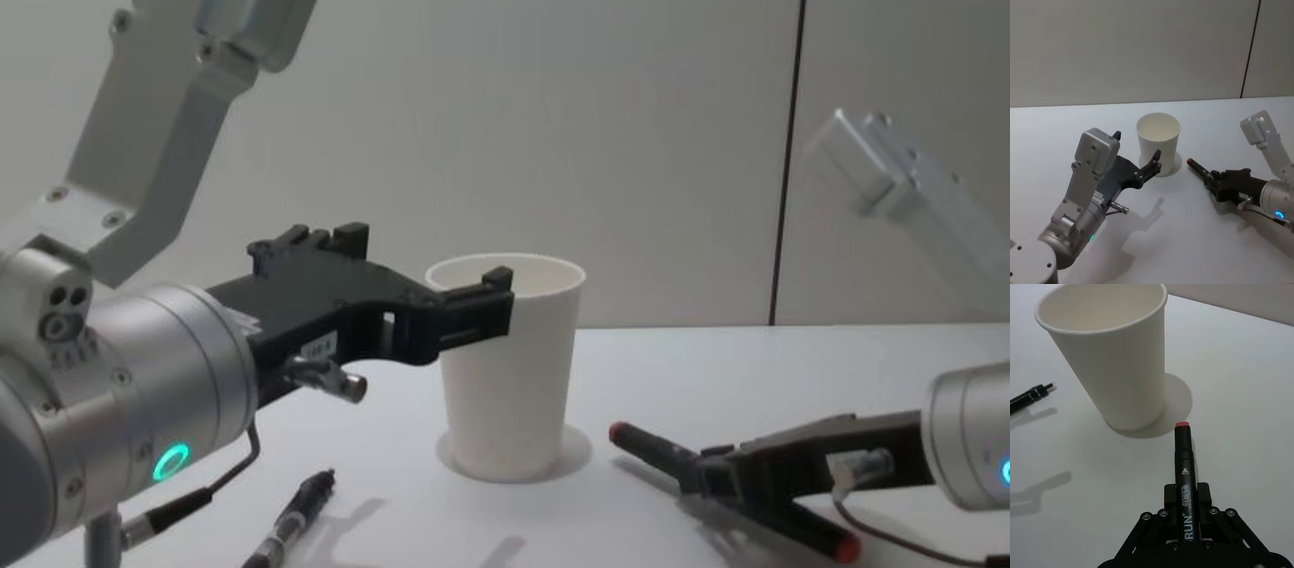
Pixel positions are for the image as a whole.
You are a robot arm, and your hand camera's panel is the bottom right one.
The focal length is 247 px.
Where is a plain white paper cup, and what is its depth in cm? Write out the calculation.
Position in the image: (1120, 362)
Edges: (1076, 375), (1164, 315)
Size in the image = sqrt((1164 - 1076)**2 + (375 - 315)**2) = 107 px
Real size ~ 8.2 cm
Depth = focal length * real size / size in the image = 247 * 8.2 / 107 = 18.9 cm
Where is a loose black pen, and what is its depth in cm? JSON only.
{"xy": [1019, 402], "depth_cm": 26.0}
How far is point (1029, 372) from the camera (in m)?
0.32
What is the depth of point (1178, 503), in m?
0.16
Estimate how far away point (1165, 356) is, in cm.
32.0
